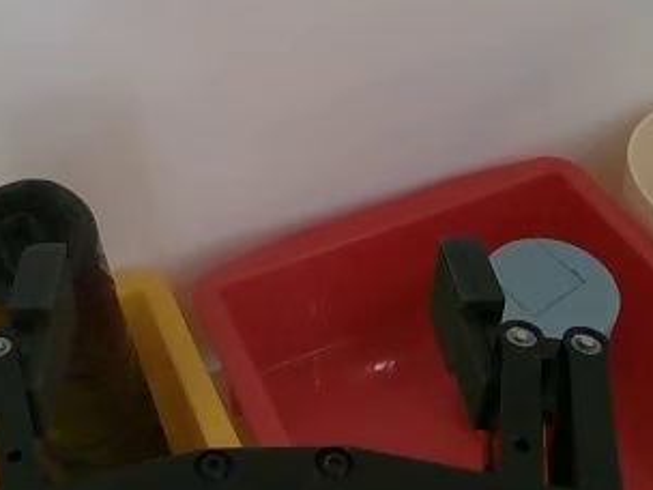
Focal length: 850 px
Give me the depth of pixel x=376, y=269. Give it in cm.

~38.3 cm

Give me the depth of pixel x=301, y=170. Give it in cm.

~34.5 cm

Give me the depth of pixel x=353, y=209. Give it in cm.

~37.9 cm

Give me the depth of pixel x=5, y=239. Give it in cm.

~23.7 cm

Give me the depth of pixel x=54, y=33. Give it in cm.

~25.7 cm

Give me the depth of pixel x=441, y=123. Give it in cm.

~35.6 cm

